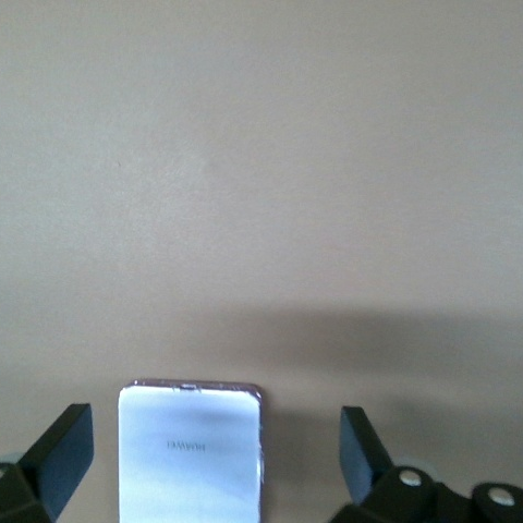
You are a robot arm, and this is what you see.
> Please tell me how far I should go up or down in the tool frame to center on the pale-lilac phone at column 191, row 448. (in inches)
It's 1.7in down in the gripper's frame.
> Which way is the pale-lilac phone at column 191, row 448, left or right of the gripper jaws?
Left for the pale-lilac phone at column 191, row 448.
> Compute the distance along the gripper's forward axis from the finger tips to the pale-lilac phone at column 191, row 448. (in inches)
Something like 2.0in.
